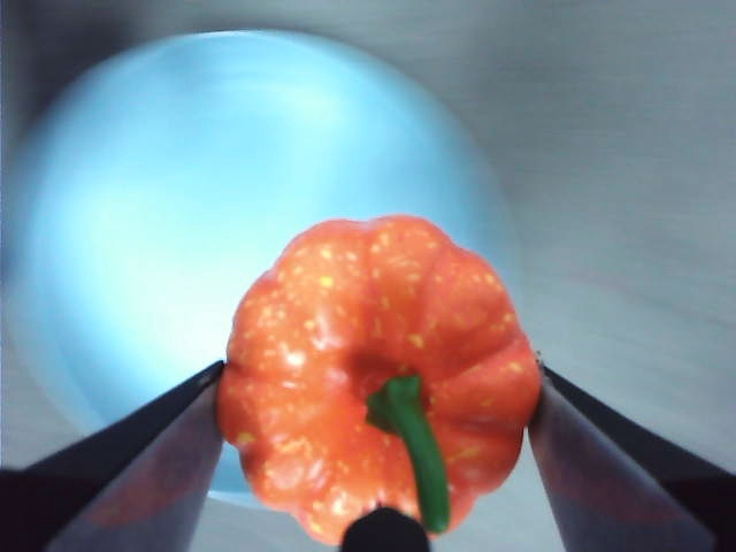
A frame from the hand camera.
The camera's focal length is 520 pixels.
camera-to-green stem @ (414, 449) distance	8.6cm
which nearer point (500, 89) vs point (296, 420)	point (296, 420)
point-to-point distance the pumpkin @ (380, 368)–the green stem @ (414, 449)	2.1cm
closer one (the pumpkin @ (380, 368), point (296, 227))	the pumpkin @ (380, 368)
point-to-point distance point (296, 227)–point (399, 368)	15.5cm
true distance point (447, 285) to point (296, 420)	4.1cm
